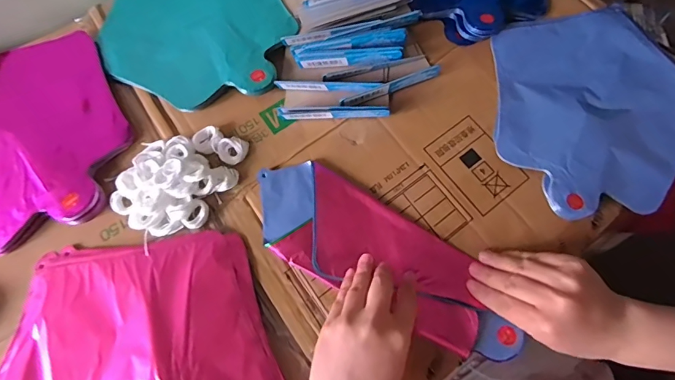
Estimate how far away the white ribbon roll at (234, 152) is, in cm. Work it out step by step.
Edge pixels: (214, 148), (249, 148)
True span ≈ 3.5 cm
Span in pixels = 249 - 214 = 35 px
Focal length ≈ 430 px
Distance = focal length · true span / span in pixels = 430 · 3.5 / 35 = 43.0 cm
